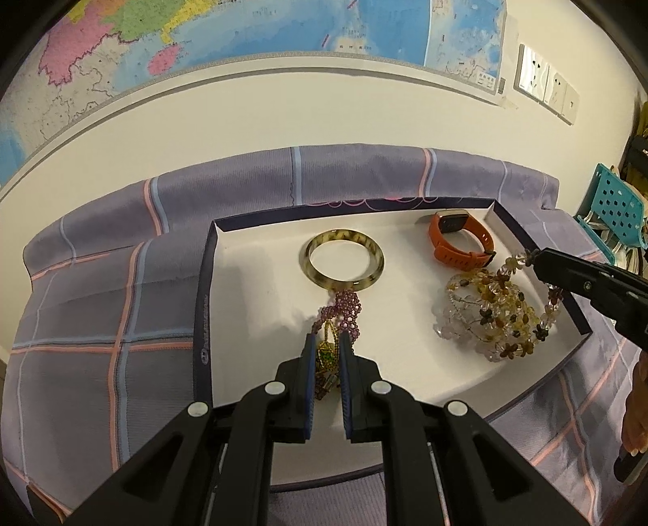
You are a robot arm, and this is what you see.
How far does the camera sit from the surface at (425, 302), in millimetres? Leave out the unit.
174
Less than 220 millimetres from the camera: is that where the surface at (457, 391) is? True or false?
True.
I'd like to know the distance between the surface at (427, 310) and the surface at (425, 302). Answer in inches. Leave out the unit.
0.3
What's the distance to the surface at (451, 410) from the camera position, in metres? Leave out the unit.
0.065
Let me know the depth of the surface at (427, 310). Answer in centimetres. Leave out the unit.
17.0
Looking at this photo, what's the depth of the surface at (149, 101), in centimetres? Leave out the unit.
15.8
